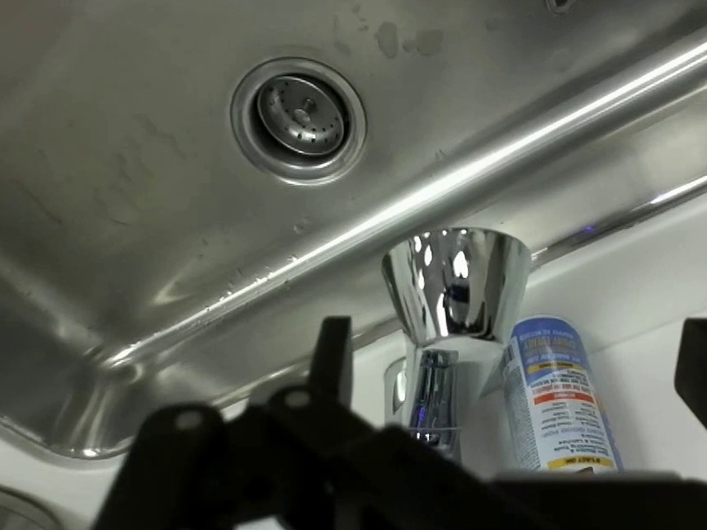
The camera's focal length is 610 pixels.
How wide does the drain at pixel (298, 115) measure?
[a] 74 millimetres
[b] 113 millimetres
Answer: [b] 113 millimetres
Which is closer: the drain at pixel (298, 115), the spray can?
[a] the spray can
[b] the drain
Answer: [a] the spray can
